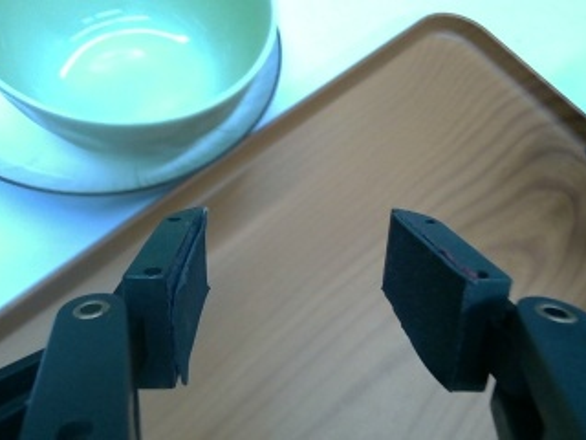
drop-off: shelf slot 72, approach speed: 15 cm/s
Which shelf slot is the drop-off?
slot 72
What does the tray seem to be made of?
wood or wood-look material
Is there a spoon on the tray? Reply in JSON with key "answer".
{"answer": "no"}
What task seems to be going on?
moving tableware with a gripper
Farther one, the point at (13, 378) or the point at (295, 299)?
point at (295, 299)
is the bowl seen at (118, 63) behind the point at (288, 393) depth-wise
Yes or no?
yes
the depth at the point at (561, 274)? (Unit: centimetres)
23.5
